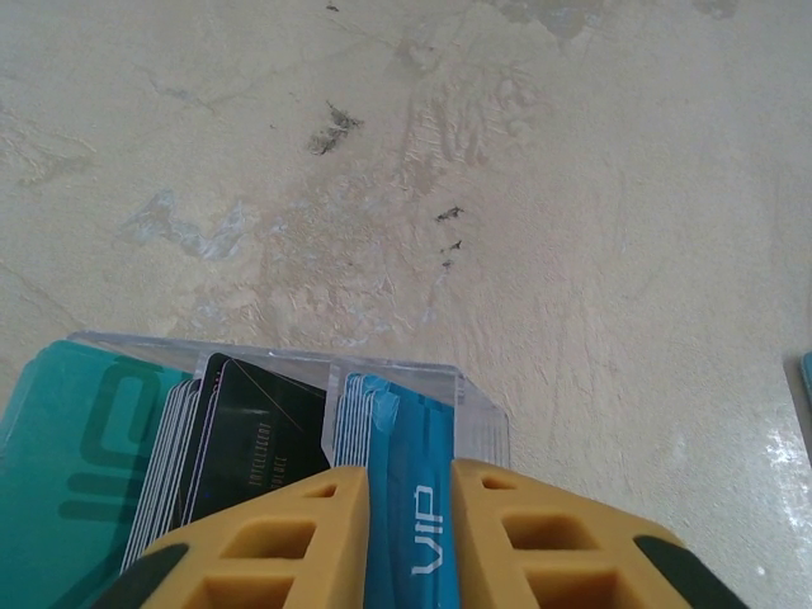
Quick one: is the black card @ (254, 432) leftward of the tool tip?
Yes.
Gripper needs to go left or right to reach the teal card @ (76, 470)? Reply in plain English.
The teal card @ (76, 470) lies to the gripper's left.
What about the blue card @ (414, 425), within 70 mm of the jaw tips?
Yes.
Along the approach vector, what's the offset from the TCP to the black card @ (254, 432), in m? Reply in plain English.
The axial distance from the jaws to the black card @ (254, 432) is 0.022 m.
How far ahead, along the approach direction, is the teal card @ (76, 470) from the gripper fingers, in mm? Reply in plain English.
The approach-axis offset between the TCP and the teal card @ (76, 470) is 12 mm.
